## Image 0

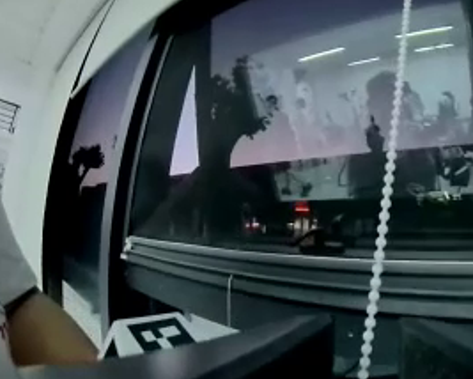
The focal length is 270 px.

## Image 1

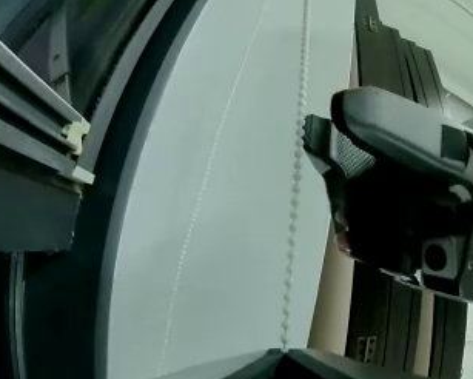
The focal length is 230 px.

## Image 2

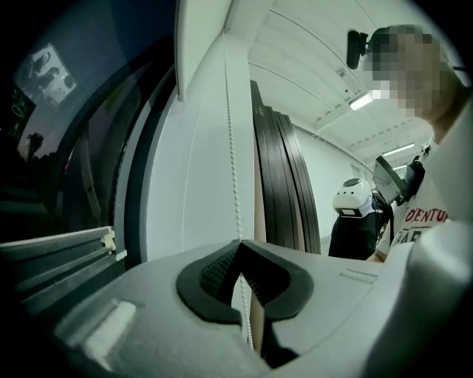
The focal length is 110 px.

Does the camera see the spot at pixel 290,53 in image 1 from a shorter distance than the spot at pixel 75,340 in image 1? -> No
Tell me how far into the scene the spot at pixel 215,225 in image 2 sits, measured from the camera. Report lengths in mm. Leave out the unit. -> 229
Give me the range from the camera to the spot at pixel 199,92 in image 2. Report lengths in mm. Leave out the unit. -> 271
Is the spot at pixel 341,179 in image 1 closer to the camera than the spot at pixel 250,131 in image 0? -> Yes
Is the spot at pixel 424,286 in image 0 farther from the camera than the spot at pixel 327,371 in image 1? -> Yes
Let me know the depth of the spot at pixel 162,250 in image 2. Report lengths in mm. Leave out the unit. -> 190
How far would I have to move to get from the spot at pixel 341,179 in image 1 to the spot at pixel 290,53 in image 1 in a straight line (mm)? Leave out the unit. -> 268
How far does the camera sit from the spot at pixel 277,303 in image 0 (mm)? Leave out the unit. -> 370
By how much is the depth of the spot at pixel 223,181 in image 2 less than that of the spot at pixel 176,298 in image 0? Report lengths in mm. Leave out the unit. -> 301
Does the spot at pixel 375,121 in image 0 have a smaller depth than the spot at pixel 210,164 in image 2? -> No
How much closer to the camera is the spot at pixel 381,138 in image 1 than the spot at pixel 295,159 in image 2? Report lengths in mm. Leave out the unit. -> 467
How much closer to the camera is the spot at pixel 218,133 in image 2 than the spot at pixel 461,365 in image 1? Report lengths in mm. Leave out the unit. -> 52
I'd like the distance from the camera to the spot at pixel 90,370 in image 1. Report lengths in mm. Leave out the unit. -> 201
